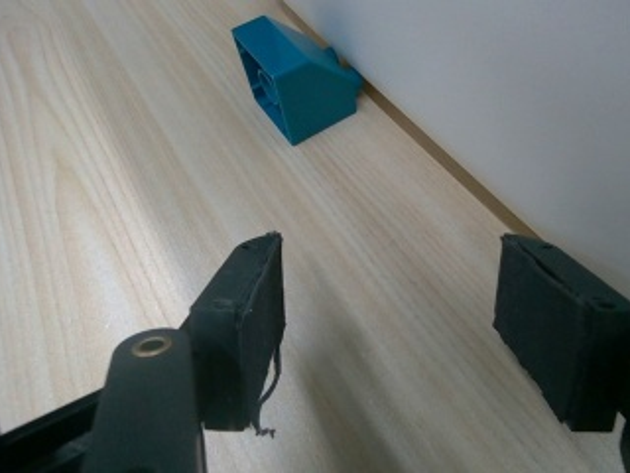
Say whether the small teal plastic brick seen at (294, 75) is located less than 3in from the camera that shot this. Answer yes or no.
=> no
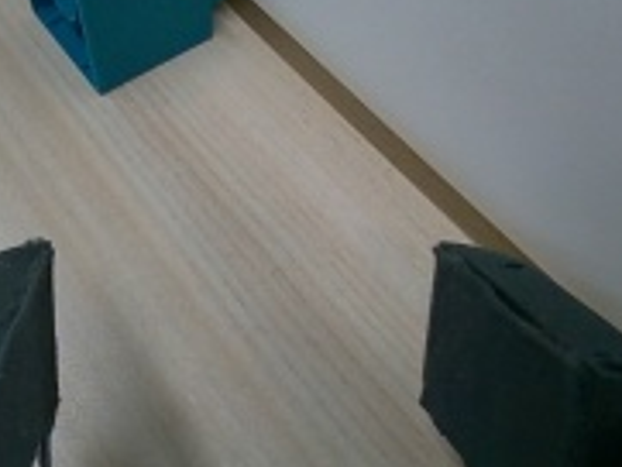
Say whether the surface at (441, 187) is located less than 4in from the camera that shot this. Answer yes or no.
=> no
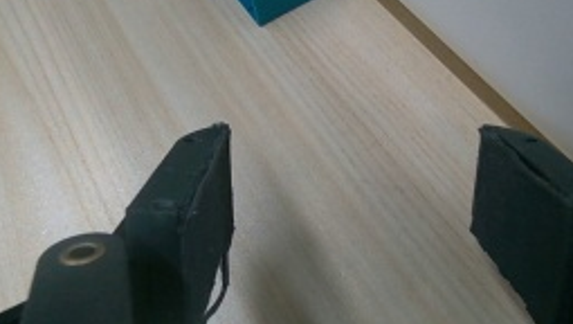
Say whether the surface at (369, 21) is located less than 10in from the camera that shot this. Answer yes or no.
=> yes
